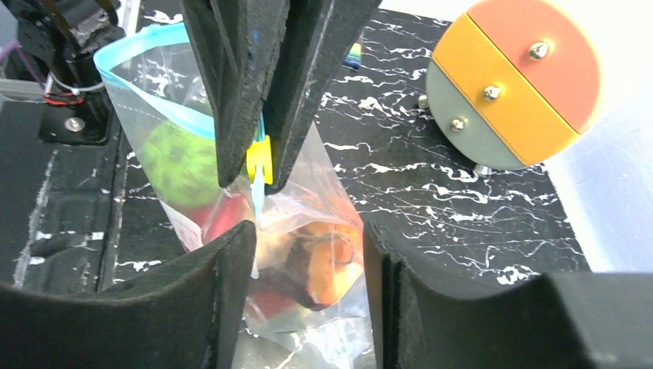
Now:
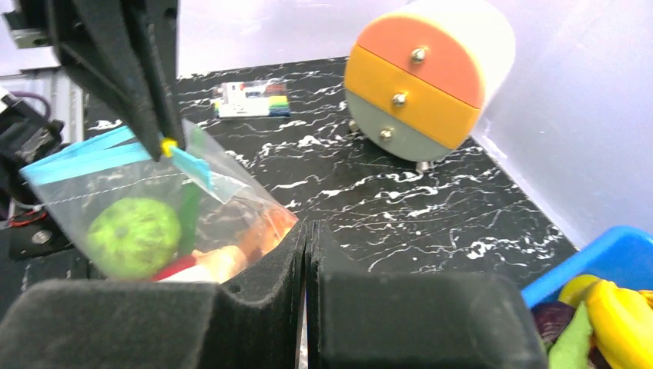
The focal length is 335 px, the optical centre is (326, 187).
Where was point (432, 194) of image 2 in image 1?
[481, 202]
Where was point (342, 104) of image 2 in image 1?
[416, 72]
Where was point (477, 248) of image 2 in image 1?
[509, 274]
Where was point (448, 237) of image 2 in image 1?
[484, 253]
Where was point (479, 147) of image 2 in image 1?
[543, 167]
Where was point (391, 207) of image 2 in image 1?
[436, 204]
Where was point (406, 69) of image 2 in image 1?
[515, 62]
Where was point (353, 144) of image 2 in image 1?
[416, 121]
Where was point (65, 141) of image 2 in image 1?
[119, 24]
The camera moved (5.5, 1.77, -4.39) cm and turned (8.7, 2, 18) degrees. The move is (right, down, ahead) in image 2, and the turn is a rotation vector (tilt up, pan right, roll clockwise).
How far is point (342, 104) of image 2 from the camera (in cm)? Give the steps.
In image 1: (416, 72)
Lens distortion: small
Without the rotation = (416, 72) rotated by (-8.7, -2, -18) degrees = (370, 107)
Parallax in x = 370 - 342 = 28 px
Pixels from centre = 370 - 326 = 44 px
Depth = (focal length * move right - pixels from centre * move ahead) / parallax = (335 * 5.5 - 44 * (-4.39)) / 28 = (1842.5 - (-193.16)) / 28 = 2035.66 / 28 = 72.7 cm
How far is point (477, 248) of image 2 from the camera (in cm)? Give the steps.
In image 1: (509, 274)
Lens distortion: small
Without the rotation = (509, 274) rotated by (-8.7, -2, -18) degrees = (527, 266)
Parallax in x = 527 - 477 = 50 px
Pixels from centre = 527 - 326 = 201 px
Depth = (focal length * move right - pixels from centre * move ahead) / parallax = (335 * 5.5 - 201 * (-4.39)) / 50 = (1842.5 - (-882.39)) / 50 = 2724.89 / 50 = 54.5 cm
